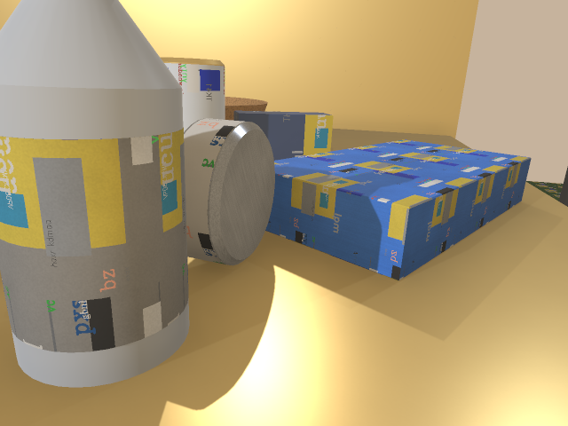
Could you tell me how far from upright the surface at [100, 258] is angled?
0°.
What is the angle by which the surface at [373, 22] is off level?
90°.
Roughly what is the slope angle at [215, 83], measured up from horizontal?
90°.
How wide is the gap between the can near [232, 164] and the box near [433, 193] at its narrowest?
0.7 cm.
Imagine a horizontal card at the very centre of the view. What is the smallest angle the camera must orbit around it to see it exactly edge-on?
18°.
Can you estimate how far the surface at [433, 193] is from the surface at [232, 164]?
12.8 cm.
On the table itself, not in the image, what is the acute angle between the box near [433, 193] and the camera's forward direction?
42°.
